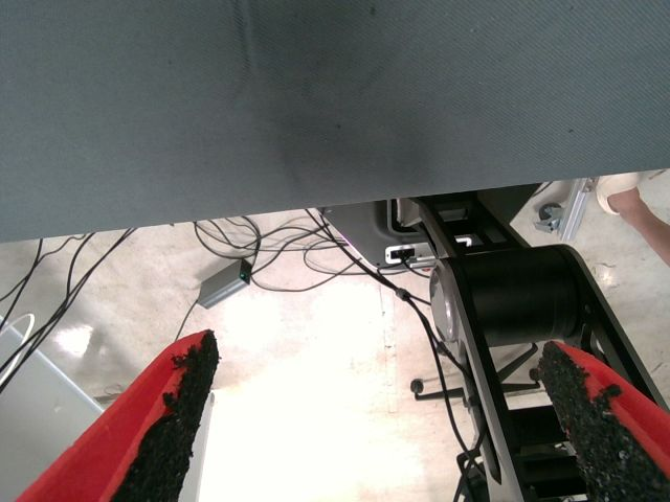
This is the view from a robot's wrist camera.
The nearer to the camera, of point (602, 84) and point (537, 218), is point (602, 84).
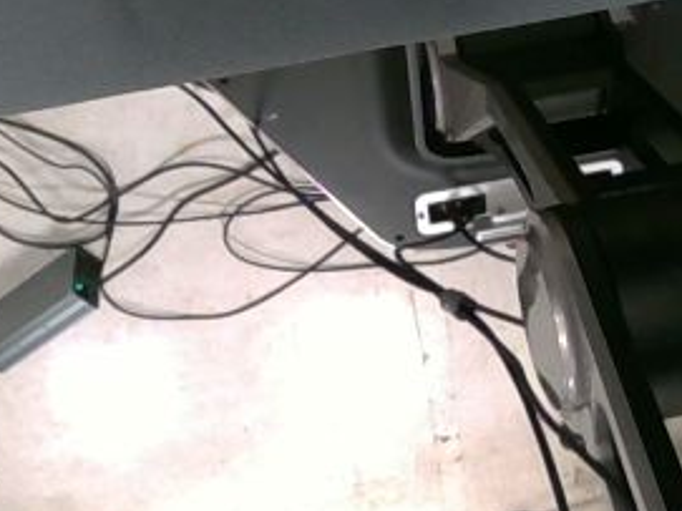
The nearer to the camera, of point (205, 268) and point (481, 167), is point (481, 167).
